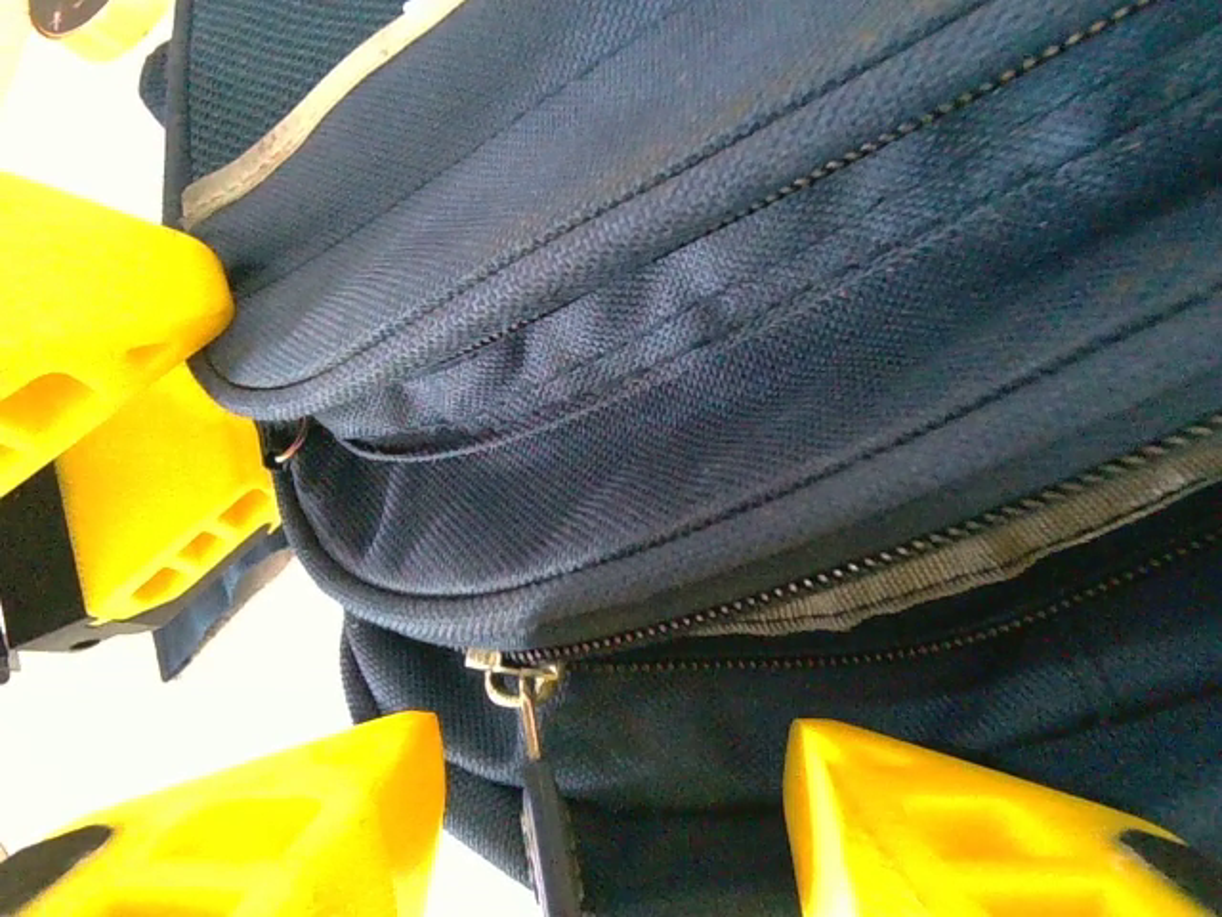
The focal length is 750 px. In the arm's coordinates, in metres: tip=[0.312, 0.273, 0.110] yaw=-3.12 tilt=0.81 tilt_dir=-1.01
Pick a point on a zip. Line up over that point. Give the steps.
Zip: at (860, 574)
Where the gripper would land: (666, 742)
Gap right in the picture ≈ 0.029 m
Gap up in the picture ≈ 0.021 m
Picture right, in the arm's axes = (cos(yaw), sin(yaw)) = (cos(-3.12), sin(-3.12)) = (-1.000, -0.022)
Picture up, in the arm's axes = (-sin(yaw), cos(yaw)) = (0.022, -1.000)
Move = gap right × picture right + gap up × picture up = 0.029 × (-1.000, -0.022) + 0.021 × (0.022, -1.000) = (-0.029, -0.022) m
Target = tip + move = (0.312, 0.273) + (-0.029, -0.022) = (0.283, 0.251) m
Distance to move = √((-0.029)² + (-0.022)²) = 0.036 m
Lined up already (within 0.02 m)? 0.036 ≥ 0.02, so no
